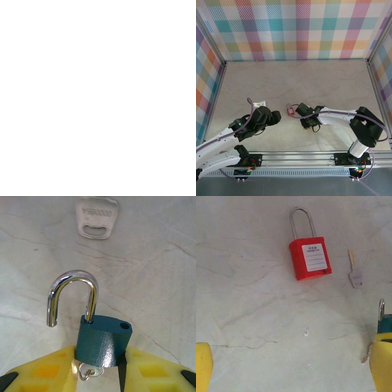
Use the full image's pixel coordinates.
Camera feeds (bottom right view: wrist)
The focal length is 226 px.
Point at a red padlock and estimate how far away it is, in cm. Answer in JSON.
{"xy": [309, 258], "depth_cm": 25.2}
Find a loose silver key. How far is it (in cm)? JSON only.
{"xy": [354, 272], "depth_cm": 30.2}
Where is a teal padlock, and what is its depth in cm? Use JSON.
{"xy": [386, 320], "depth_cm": 28.2}
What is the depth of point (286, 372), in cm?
23.5
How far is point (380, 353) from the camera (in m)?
0.085
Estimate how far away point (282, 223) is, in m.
0.269
